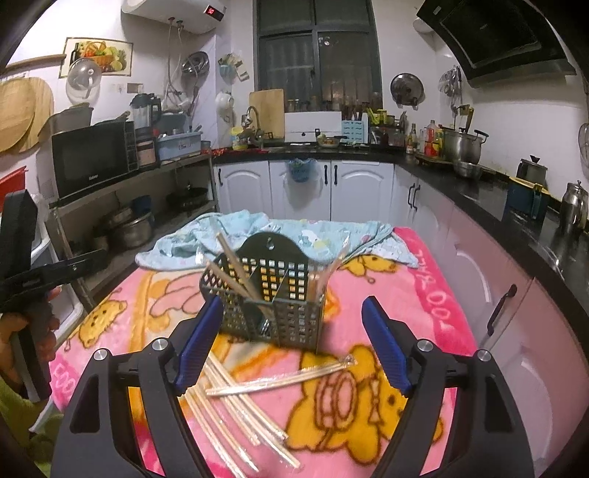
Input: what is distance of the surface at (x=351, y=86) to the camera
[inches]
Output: 63.1
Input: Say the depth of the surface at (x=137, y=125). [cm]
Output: 87.8
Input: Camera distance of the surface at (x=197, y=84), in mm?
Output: 1419
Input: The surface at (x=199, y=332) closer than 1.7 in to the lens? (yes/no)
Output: No.
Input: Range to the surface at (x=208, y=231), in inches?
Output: 24.2
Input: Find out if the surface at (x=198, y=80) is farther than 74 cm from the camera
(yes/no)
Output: Yes.
